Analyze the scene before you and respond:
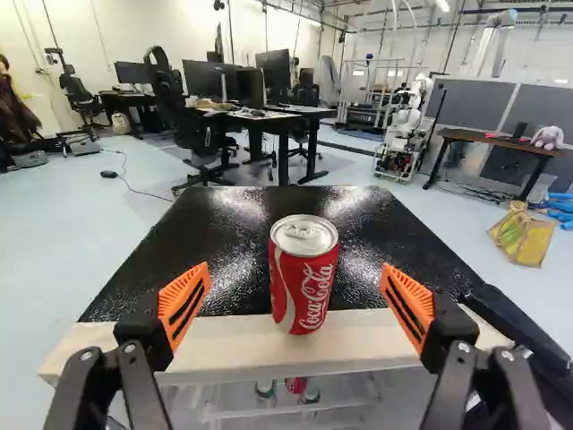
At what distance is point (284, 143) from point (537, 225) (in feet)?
6.646

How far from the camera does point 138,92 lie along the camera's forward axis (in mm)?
4052

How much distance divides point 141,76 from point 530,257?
554.8 centimetres

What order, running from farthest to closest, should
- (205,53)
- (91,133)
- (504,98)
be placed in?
(205,53) > (91,133) > (504,98)

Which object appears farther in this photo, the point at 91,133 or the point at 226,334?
the point at 91,133

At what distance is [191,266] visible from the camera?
11.42 inches

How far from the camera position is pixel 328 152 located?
153.46 inches

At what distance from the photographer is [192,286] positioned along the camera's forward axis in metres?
0.149

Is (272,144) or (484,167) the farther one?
(272,144)

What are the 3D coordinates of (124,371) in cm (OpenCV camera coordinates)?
(-7.6, 6.6, 9.4)

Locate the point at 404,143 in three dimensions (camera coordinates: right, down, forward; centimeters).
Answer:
(133.2, -97.9, 259.4)

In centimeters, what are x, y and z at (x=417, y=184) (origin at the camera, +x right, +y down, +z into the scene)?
(159.1, -51.9, 276.3)

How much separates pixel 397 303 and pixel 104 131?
6720 mm

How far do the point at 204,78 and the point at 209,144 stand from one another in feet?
3.974

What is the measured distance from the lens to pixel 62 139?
3133mm

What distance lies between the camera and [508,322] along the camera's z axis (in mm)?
209

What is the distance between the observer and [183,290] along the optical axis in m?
0.140

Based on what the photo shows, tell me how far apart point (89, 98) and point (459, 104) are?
6.540 m

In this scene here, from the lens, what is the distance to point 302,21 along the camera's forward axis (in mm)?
5990

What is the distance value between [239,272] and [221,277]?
0.075 ft

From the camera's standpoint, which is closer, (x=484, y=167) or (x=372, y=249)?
(x=372, y=249)

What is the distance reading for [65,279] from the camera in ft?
3.957

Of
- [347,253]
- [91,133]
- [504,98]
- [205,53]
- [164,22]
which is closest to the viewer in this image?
[347,253]
